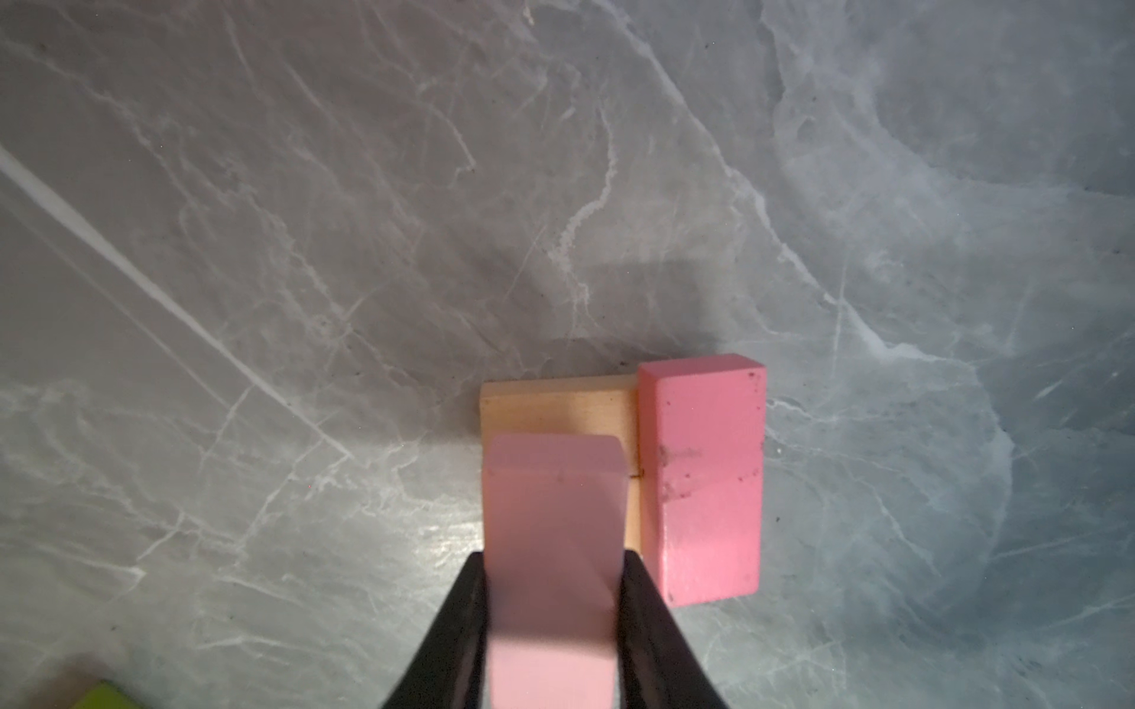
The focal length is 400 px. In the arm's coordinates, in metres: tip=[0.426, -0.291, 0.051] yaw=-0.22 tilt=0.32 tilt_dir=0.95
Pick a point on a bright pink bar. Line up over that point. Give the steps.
Bright pink bar: at (707, 479)
Going straight down, the gripper lands at: (550, 577)
Gap right in the image: about 0.042 m
Gap up in the image: about 0.018 m
Image right, in the arm's axes = (cos(yaw), sin(yaw)) = (cos(-0.22), sin(-0.22)) = (0.976, -0.218)
Image up, in the arm's axes = (-sin(yaw), cos(yaw)) = (0.218, 0.976)
Move = gap right * image right + gap up * image up = 0.042 * (0.976, -0.218) + 0.018 * (0.218, 0.976) = (0.045, 0.008) m
Target = tip + move = (0.426, -0.291) + (0.045, 0.008) = (0.471, -0.283) m
Length of the move = sqrt(0.045^2 + 0.008^2) = 0.046 m
Lined up before moving (within 0.02 m)? 0.046 >= 0.02, so no
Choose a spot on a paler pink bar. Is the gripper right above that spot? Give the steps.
Paler pink bar: at (553, 503)
Going straight down, the gripper lands at: (550, 577)
Gap right in the image: about 0.000 m
Gap up in the image: about 0.024 m
Image right, in the arm's axes = (cos(yaw), sin(yaw)) = (cos(-0.22), sin(-0.22)) = (0.976, -0.218)
Image up, in the arm's axes = (-sin(yaw), cos(yaw)) = (0.218, 0.976)
Move = gap right * image right + gap up * image up = 0.000 * (0.976, -0.218) + 0.024 * (0.218, 0.976) = (0.005, 0.023) m
Target = tip + move = (0.426, -0.291) + (0.005, 0.023) = (0.431, -0.268) m
Length of the move = sqrt(0.005^2 + 0.023^2) = 0.024 m
Lined up (within 0.02 m)? 0.024 >= 0.02, so no
